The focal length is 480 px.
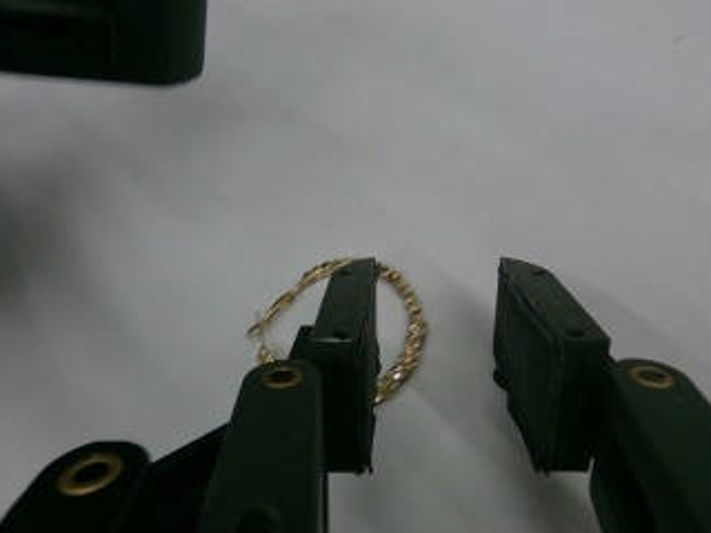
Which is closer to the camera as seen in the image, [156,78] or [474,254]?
[156,78]

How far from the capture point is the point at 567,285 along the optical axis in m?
0.118

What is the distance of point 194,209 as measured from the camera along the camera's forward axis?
16.5 centimetres

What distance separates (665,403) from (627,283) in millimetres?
65

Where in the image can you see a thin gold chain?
(405, 334)

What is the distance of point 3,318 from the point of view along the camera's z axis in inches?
6.25

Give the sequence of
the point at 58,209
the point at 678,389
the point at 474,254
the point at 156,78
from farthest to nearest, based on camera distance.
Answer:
the point at 58,209 > the point at 474,254 > the point at 156,78 > the point at 678,389

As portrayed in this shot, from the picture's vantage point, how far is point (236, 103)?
0.626 feet

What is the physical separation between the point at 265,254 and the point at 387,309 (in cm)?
4.3

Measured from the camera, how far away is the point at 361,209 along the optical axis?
5.81 inches

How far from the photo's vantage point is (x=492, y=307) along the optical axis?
0.395 ft

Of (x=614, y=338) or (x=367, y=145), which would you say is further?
(x=367, y=145)

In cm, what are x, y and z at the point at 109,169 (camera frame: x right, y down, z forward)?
(-9.1, -3.6, 18.7)

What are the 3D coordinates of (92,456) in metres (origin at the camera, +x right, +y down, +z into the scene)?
(-0.031, 0.023, 0.060)

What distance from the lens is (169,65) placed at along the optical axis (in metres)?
0.098

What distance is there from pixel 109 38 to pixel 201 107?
0.348ft

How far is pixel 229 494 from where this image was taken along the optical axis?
1.96 inches

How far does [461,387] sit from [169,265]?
97mm
